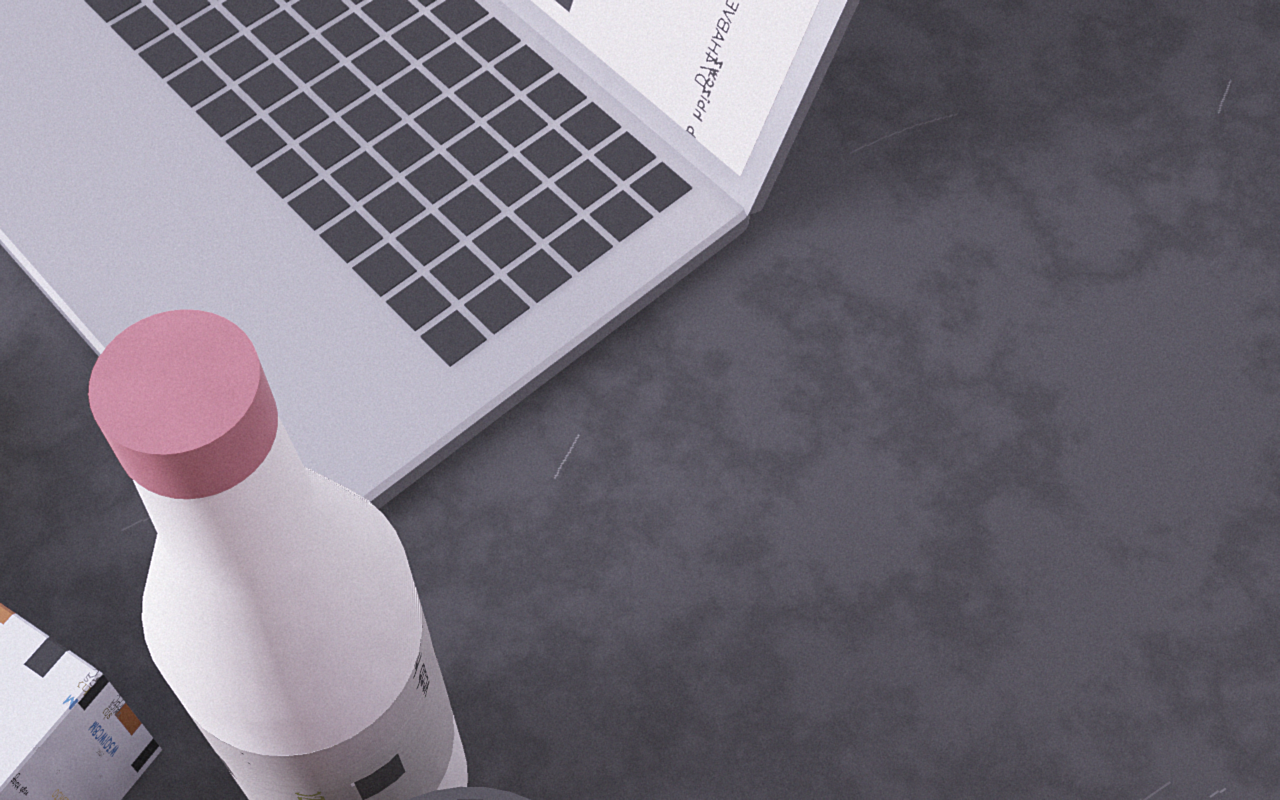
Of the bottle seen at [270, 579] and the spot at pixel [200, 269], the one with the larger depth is the spot at pixel [200, 269].
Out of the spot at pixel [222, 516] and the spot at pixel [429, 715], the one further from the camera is the spot at pixel [429, 715].
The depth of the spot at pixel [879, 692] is 503mm.
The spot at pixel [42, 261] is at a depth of 572mm.
